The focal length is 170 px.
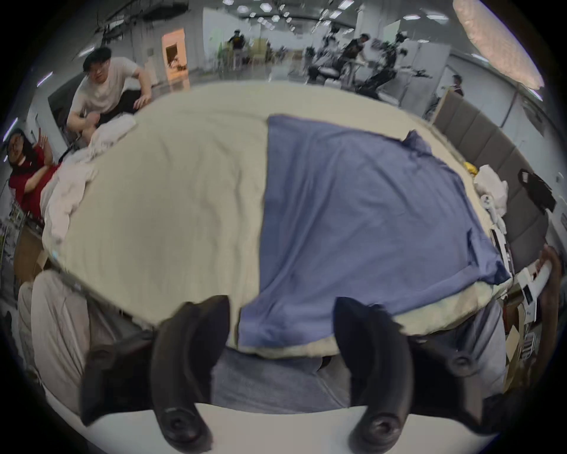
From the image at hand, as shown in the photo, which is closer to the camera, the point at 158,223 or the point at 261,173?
the point at 158,223

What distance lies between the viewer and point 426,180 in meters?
0.327

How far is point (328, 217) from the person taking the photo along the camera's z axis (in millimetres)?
241

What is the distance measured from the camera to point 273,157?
0.964ft

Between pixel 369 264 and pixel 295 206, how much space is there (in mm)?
137

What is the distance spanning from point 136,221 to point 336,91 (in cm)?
96.1

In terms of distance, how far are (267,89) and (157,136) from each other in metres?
0.496

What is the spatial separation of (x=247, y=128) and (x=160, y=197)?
251 mm

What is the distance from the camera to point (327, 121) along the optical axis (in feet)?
1.338

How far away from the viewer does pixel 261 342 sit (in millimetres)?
159

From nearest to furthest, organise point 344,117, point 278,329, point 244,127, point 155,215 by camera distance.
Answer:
point 278,329
point 155,215
point 244,127
point 344,117

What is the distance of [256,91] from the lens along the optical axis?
0.527m

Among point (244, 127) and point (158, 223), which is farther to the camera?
point (244, 127)

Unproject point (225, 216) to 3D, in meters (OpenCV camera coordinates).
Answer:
(-0.079, -0.016, 0.219)

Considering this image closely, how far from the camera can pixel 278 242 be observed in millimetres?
215

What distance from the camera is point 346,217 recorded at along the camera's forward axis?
243 mm

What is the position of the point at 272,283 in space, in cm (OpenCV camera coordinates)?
(-1.4, 6.6, 19.0)

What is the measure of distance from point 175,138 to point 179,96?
1.734ft

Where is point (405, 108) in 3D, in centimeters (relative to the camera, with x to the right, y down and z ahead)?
(224.8, -219.1, 200.6)

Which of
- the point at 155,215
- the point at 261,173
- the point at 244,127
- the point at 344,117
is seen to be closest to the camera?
the point at 155,215

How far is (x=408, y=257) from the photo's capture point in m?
0.223

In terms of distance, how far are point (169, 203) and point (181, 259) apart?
0.311 feet

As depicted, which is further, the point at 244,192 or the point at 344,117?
the point at 344,117
